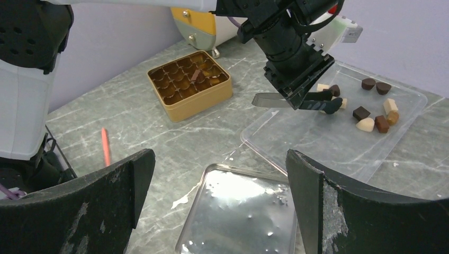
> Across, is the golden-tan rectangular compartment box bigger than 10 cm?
Yes
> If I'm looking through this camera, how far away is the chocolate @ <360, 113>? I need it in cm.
I'd say 50.5 cm.
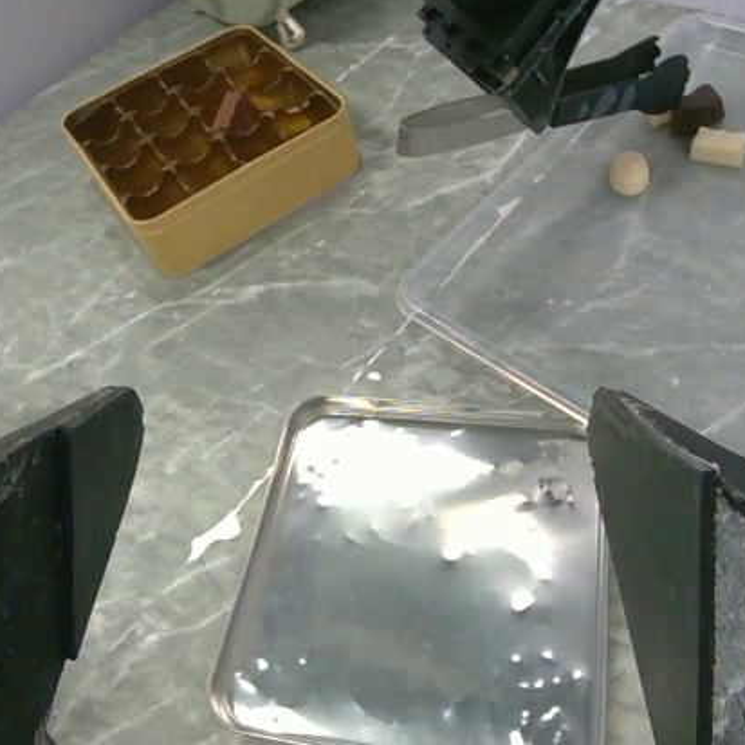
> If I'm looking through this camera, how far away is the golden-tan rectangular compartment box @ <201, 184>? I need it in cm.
I'd say 57.6 cm.
